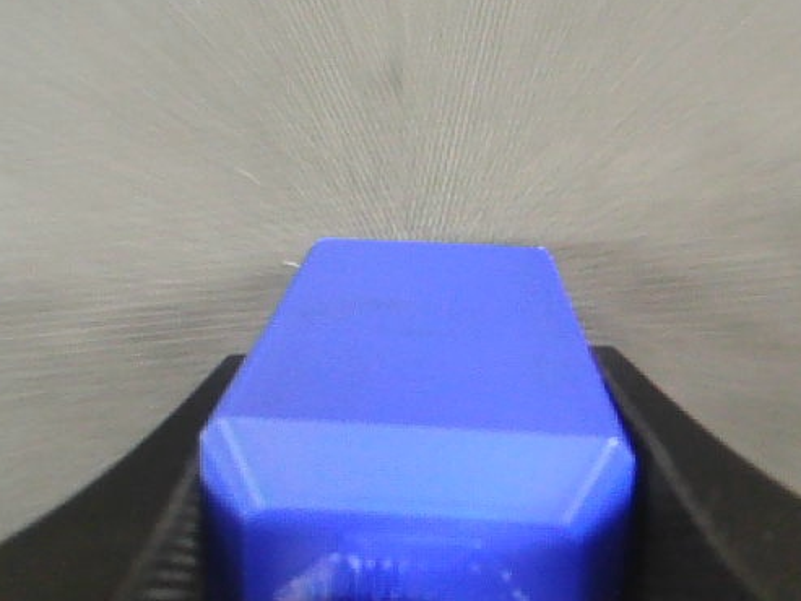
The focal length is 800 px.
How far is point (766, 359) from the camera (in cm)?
17.6
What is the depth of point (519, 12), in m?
0.179
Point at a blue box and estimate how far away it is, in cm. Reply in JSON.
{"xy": [418, 463], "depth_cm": 8.1}
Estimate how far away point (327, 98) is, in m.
0.180
